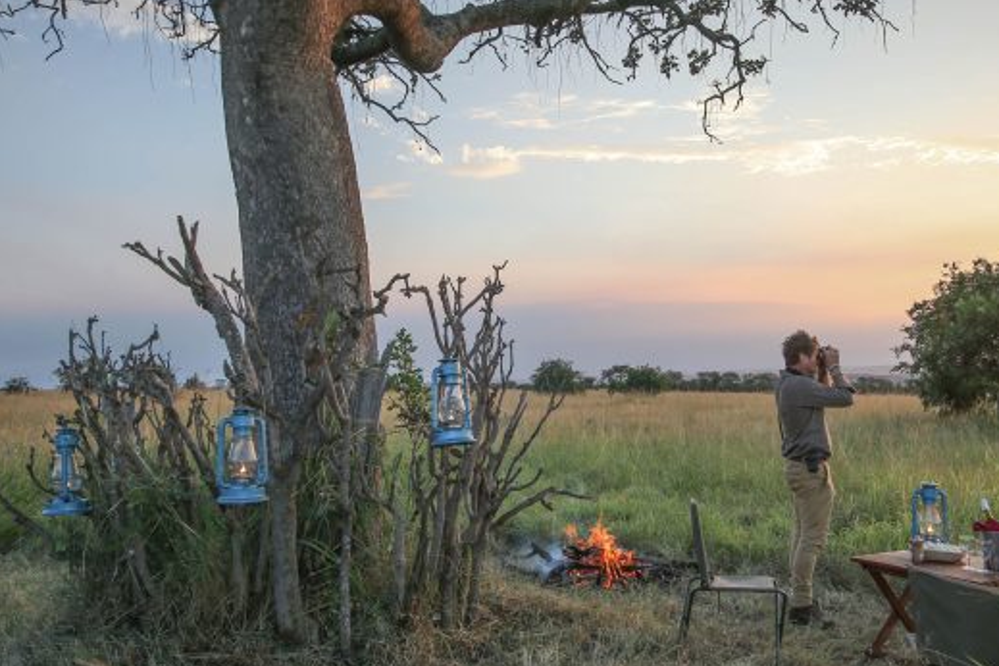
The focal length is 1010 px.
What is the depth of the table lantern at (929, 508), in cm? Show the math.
Endpoints: (929, 481), (929, 540)
Real span ≈ 35.9 cm
Span in pixels = 540 - 481 = 59 px
Distance from the camera = focal length * real span / span in pixels = 1010 * 35.9 / 59 = 614.6 cm
